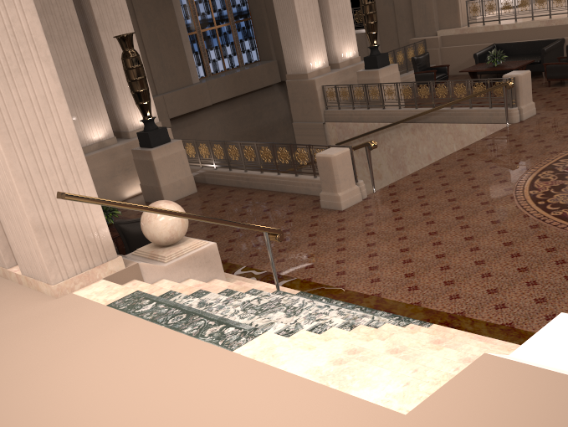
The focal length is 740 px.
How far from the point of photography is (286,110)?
26.3 m

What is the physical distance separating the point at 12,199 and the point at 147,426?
10.4 feet

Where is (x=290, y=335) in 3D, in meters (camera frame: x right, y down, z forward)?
(0.05, 0.90, 5.45)

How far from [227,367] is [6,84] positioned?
10.6 feet

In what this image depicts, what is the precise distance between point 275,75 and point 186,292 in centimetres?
1876

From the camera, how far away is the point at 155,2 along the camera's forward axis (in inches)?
878

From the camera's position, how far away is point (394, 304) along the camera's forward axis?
7514 millimetres

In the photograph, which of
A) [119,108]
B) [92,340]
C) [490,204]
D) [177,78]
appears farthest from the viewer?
[177,78]

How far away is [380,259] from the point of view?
875 centimetres

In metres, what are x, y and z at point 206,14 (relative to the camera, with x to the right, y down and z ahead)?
(-2.38, -6.05, 24.25)

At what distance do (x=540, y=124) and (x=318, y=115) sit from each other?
5647mm

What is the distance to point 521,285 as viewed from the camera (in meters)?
7.33

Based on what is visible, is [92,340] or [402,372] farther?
[92,340]

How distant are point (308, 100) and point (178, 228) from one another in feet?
33.4

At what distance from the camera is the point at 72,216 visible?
693 cm

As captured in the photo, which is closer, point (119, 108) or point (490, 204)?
point (490, 204)

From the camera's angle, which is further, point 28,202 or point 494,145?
point 494,145

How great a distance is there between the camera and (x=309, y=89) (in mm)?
17348

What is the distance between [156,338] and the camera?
556cm

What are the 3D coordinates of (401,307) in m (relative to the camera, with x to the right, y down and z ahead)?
(1.20, 0.95, 7.40)

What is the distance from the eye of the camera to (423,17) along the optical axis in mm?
20328

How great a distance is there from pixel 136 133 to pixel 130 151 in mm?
940

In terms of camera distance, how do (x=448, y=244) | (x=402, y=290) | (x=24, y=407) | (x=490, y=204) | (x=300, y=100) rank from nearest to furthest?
(x=24, y=407) < (x=402, y=290) < (x=448, y=244) < (x=490, y=204) < (x=300, y=100)
